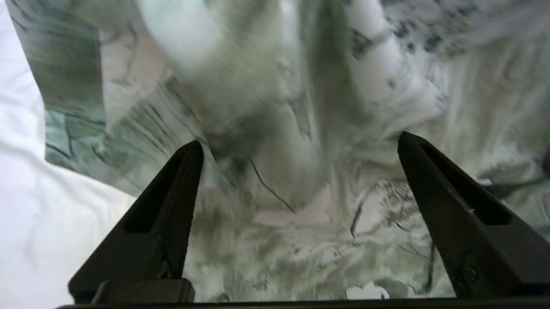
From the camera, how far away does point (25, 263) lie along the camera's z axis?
28.3 centimetres

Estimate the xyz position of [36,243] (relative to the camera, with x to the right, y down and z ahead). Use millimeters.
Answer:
(-249, 91, 294)

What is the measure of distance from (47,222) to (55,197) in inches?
1.17

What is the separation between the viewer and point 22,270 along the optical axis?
280mm

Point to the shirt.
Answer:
(279, 85)

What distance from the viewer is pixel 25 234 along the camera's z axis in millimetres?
294

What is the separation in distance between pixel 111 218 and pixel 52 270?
0.072 metres

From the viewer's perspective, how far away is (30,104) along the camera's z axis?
358mm

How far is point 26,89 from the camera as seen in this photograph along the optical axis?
1.195 feet

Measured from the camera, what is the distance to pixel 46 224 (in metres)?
0.305

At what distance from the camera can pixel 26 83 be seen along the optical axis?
1.205 feet

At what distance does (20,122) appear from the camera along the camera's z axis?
1.131ft

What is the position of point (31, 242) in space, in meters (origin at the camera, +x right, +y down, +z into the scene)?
(-0.254, 0.089, 0.293)

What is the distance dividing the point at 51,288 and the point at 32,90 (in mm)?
253
